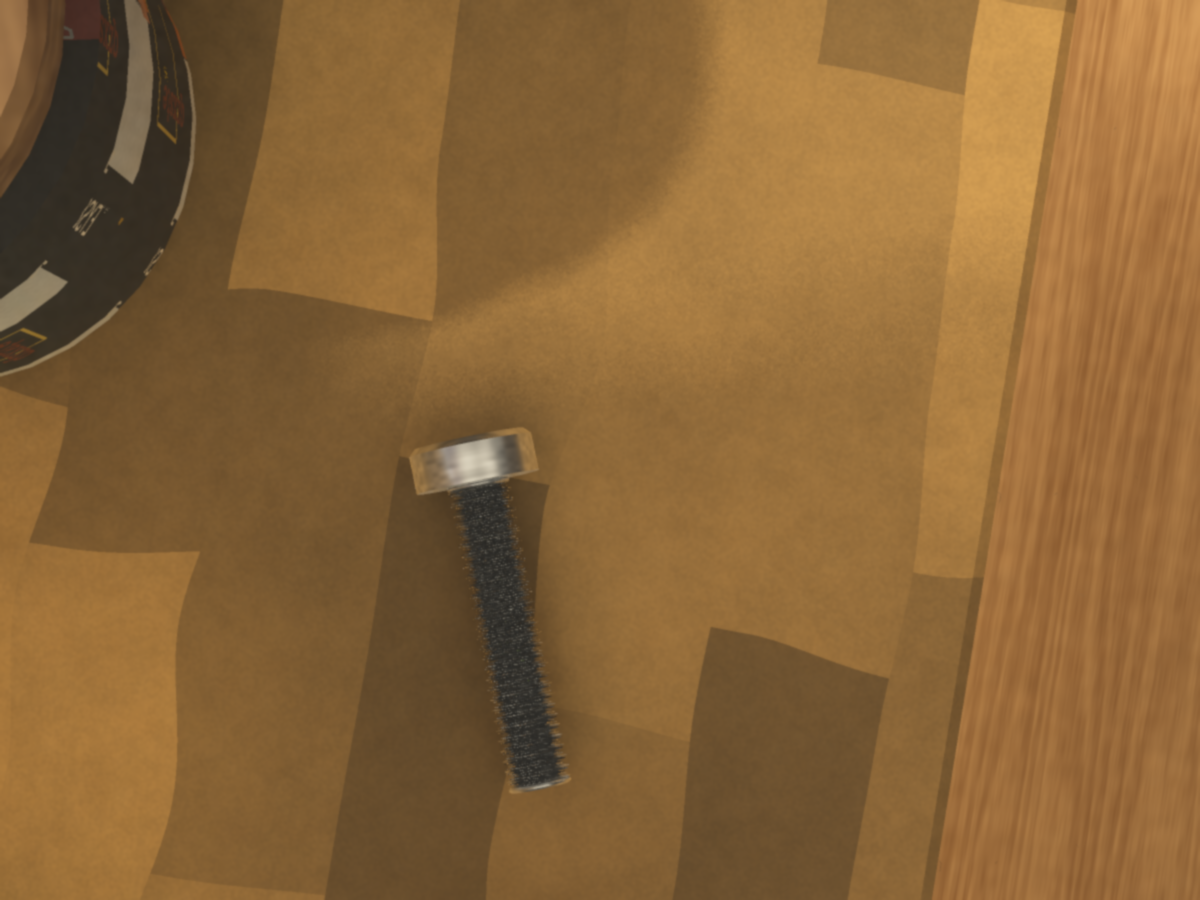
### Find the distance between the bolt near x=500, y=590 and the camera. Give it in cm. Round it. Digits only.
46

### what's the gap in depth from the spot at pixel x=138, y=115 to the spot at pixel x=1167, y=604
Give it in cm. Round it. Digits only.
101

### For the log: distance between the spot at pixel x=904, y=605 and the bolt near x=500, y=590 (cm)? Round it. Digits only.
6

